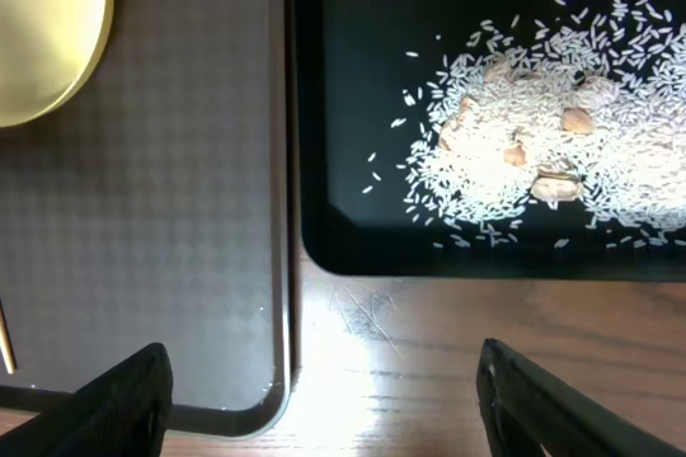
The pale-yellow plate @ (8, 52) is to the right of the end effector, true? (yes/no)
No
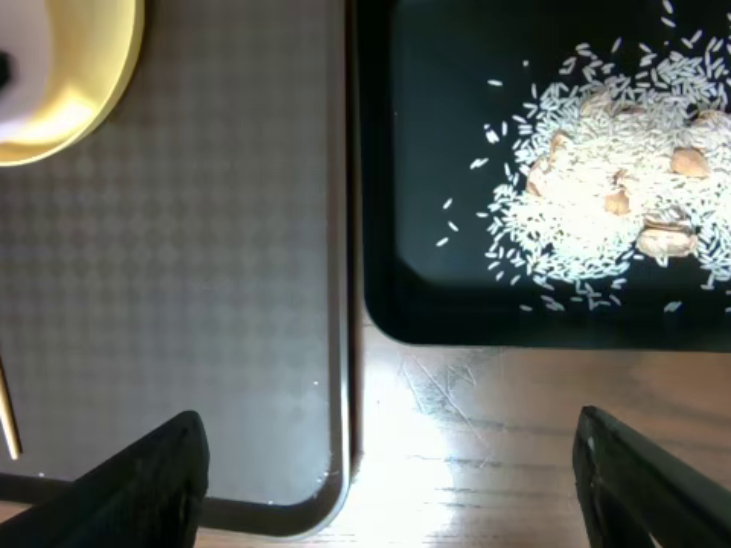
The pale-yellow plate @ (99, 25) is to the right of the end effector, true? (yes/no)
No
